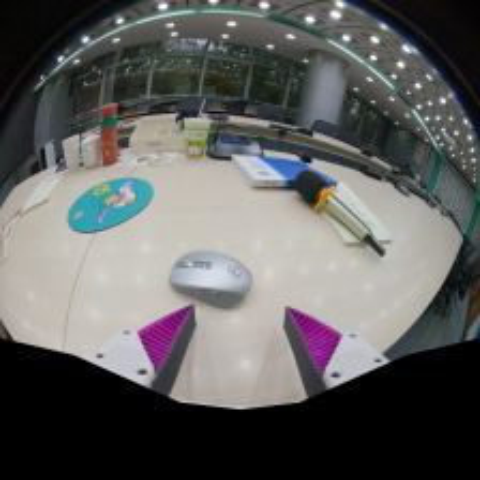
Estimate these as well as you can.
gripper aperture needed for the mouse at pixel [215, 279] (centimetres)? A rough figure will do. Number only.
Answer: 6
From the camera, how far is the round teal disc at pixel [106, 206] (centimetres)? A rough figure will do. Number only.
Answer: 31
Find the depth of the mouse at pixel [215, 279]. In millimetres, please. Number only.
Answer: 202
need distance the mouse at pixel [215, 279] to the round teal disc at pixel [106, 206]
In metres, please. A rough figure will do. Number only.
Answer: 0.30
